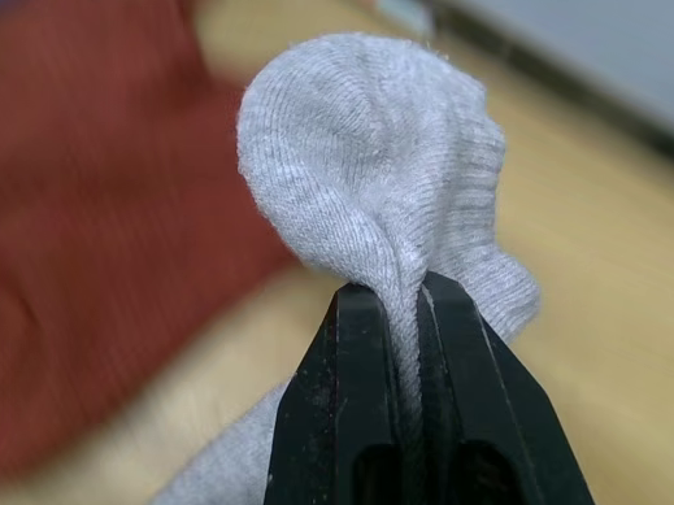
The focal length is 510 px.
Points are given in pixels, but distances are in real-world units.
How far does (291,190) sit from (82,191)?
4.67 inches

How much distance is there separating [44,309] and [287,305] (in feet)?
0.250

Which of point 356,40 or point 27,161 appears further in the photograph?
point 27,161

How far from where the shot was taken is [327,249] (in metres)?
0.092

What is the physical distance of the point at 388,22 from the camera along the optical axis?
221 mm

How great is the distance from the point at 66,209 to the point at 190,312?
59 millimetres

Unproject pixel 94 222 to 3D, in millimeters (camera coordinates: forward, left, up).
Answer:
(174, 84, 10)

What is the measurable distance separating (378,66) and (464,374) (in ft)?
0.239

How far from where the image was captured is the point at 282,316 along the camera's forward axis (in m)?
0.170

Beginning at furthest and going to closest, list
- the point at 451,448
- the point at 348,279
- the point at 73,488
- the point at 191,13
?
the point at 191,13 → the point at 73,488 → the point at 348,279 → the point at 451,448

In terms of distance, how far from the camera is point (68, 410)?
15.0 cm

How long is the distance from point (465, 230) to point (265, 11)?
159 millimetres

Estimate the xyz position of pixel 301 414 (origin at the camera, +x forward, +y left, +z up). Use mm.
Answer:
(65, 4, -21)

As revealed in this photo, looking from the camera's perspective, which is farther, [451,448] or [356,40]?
[356,40]

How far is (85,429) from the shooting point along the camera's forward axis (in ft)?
0.494

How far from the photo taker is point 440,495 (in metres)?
0.065

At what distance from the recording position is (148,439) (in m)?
0.154

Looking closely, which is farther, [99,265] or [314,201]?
[99,265]

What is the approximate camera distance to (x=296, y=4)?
0.222m

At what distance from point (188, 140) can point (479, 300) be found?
0.423 ft

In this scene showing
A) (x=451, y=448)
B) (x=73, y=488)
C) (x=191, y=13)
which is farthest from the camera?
(x=191, y=13)

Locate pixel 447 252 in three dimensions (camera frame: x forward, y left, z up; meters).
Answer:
(0.109, -0.024, 0.000)

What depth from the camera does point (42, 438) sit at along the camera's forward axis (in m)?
0.149
